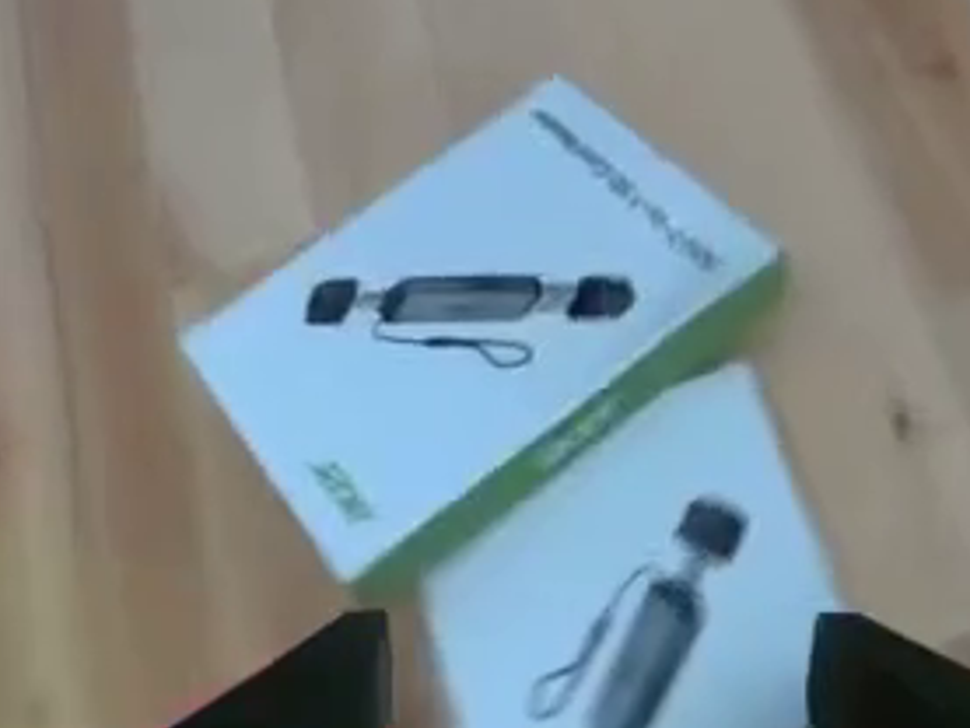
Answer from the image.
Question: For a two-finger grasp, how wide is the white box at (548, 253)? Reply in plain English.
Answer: The breadth of the white box at (548, 253) is about 5 in.

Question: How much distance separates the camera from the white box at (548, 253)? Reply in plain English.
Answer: The white box at (548, 253) sits 10 in from the camera.

